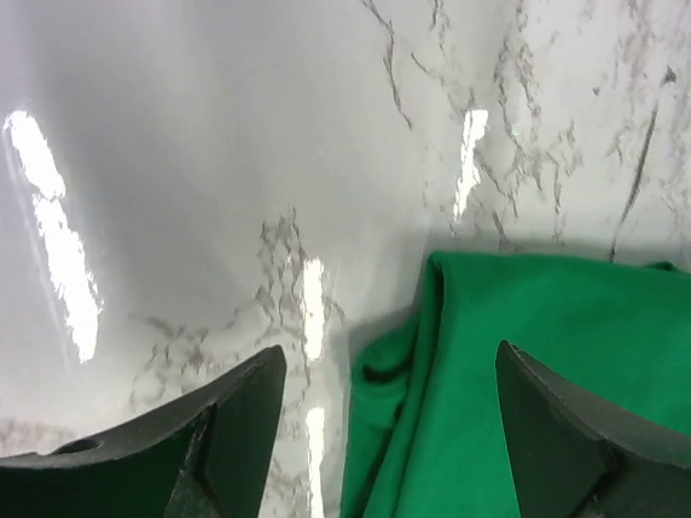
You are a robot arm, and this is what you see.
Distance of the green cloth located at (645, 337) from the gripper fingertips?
About 13.2 centimeters
